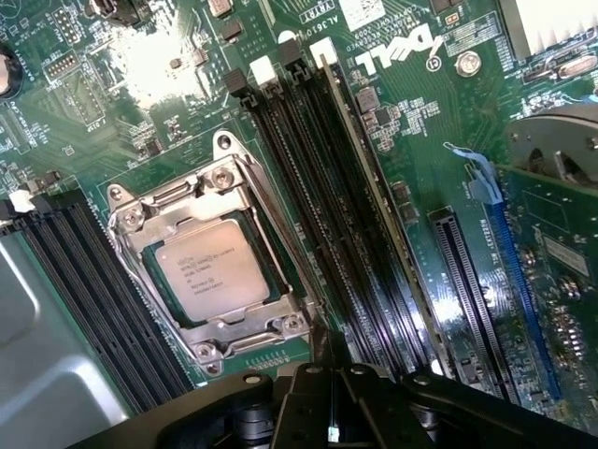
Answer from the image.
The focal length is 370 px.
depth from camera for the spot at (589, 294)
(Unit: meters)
Around 0.089 meters
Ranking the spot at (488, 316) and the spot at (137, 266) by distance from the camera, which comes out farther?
The spot at (137, 266)
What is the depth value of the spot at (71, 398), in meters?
Around 0.181 meters
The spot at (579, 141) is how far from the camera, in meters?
Around 0.077 meters
